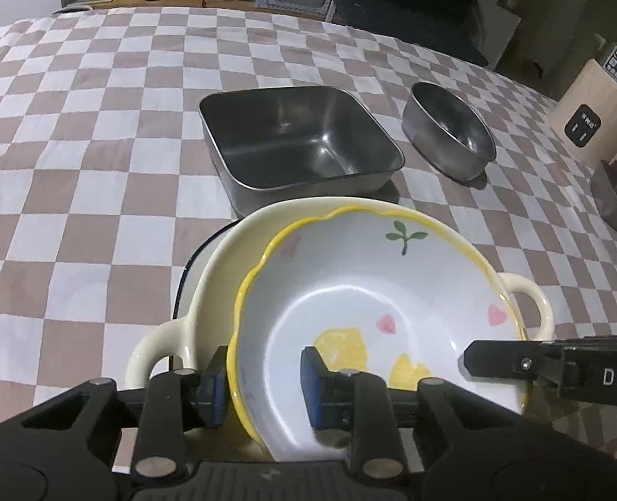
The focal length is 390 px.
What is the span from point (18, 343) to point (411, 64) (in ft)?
1.81

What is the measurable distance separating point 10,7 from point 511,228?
2318mm

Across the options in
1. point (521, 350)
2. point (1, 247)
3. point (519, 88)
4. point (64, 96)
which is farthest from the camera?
point (519, 88)

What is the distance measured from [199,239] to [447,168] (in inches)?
9.33

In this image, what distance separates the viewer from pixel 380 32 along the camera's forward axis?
1.51 meters

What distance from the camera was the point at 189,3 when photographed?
1583 mm

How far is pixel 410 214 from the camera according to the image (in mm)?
188

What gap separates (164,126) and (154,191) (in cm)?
7.5

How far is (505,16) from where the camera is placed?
180.1 centimetres

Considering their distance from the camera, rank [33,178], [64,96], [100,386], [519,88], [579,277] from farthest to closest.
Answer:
[519,88] > [579,277] > [64,96] > [33,178] > [100,386]

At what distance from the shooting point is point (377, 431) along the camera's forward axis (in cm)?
7.1

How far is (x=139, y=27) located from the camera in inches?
15.37

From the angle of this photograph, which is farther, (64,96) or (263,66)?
(263,66)

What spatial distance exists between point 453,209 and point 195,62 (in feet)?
0.98

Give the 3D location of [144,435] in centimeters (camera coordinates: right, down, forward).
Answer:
(-3.1, 3.6, 6.4)

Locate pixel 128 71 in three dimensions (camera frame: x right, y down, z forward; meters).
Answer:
(-0.178, -0.185, 0.330)

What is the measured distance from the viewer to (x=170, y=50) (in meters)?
0.37

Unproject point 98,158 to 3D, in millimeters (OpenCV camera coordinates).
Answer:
(-158, -72, 256)

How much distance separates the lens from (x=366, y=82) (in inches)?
16.43

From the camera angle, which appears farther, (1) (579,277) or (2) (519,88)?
(2) (519,88)

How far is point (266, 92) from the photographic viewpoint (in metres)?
0.28

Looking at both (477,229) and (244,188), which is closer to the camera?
(244,188)
